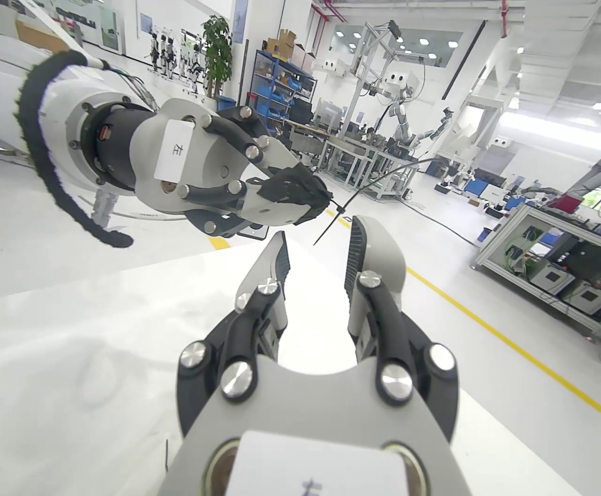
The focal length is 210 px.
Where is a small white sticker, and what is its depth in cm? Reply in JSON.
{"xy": [172, 150], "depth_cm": 13.2}
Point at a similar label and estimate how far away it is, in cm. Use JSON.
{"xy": [309, 469], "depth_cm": 4.1}
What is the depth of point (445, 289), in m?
2.088
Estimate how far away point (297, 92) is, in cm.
456.2
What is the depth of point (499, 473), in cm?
28.0
